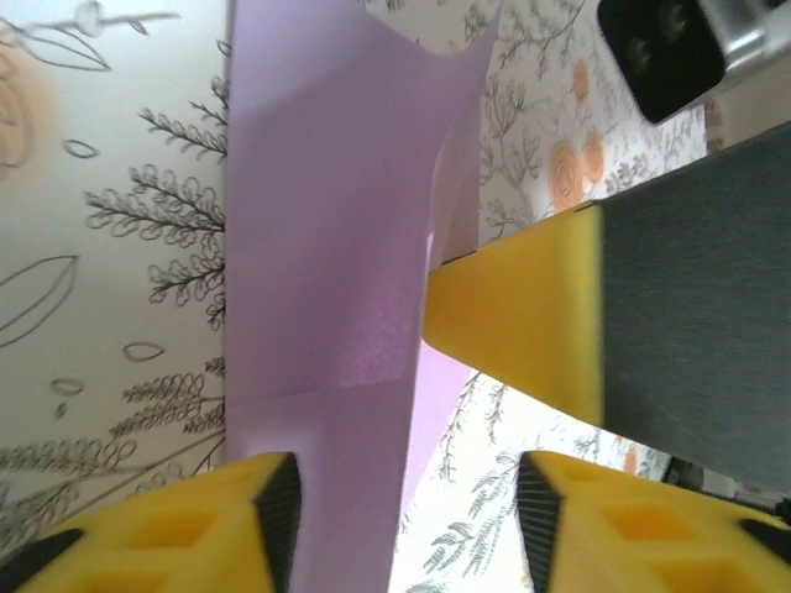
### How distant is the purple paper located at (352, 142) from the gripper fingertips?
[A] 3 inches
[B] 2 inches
[A] 3 inches

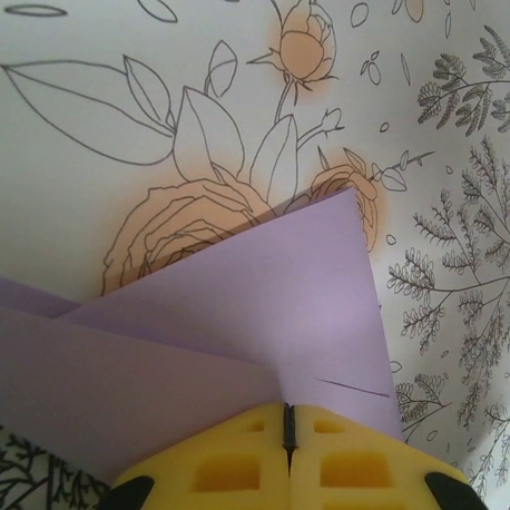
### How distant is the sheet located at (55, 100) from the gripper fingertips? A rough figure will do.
3 inches

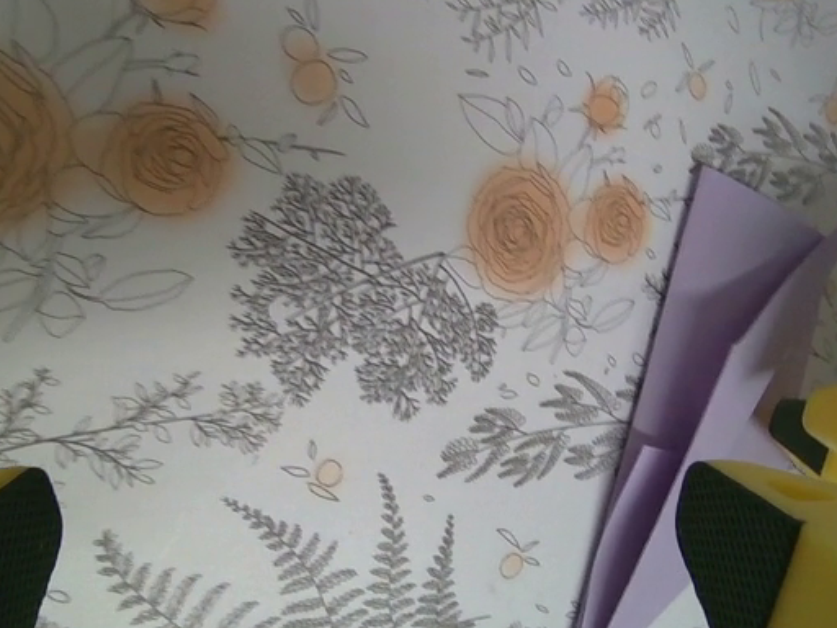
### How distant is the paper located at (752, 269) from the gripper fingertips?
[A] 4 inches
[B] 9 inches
[B] 9 inches

